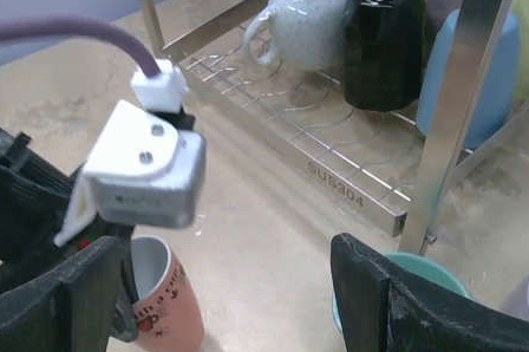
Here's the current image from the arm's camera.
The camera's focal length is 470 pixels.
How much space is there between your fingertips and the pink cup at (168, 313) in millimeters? around 189 mm
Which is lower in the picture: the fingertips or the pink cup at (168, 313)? the pink cup at (168, 313)
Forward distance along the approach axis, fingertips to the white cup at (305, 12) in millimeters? around 363 mm
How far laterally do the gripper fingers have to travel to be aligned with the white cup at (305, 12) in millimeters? 82 mm to the right
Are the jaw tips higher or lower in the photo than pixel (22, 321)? higher
